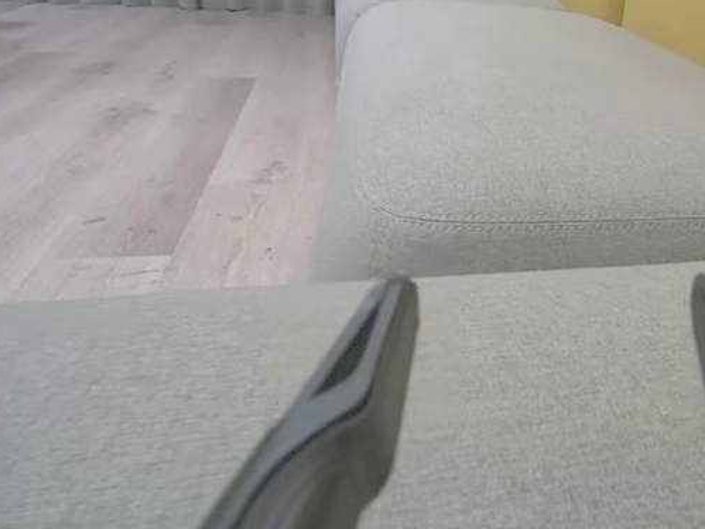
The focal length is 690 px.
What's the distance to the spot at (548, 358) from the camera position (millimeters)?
254 mm.
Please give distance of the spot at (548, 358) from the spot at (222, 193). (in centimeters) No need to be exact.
122 cm.
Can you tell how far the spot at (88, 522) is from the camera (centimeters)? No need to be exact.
20 cm.
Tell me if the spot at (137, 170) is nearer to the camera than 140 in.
Yes.
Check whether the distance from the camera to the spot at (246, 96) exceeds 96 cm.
Yes.
